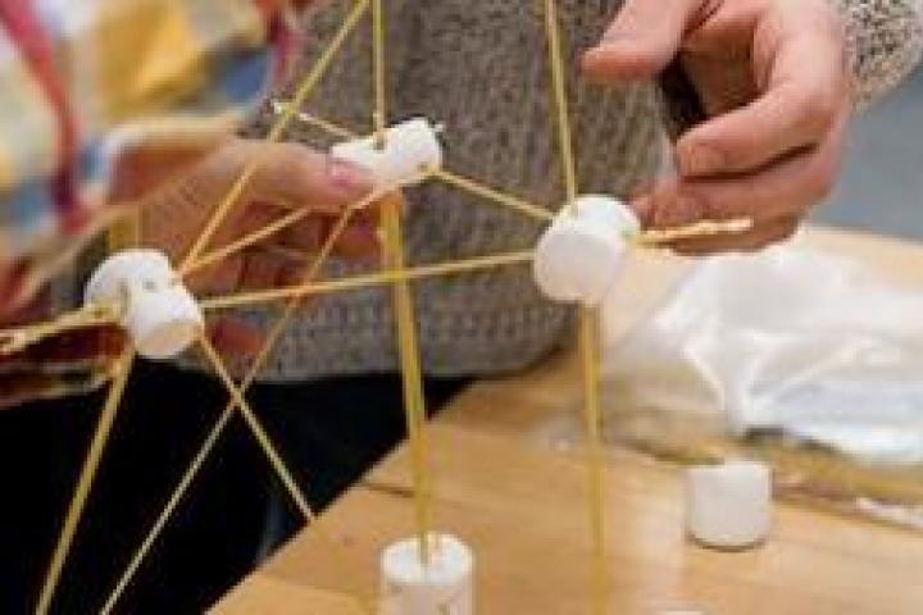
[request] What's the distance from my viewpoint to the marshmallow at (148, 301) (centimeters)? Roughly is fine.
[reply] Roughly 70 cm
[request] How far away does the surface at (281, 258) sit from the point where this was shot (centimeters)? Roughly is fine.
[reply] Roughly 87 cm
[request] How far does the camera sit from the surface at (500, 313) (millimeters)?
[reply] Roughly 1007 mm
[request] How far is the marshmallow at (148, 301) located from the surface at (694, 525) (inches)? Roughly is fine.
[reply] Roughly 11 in
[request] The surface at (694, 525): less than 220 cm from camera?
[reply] Yes
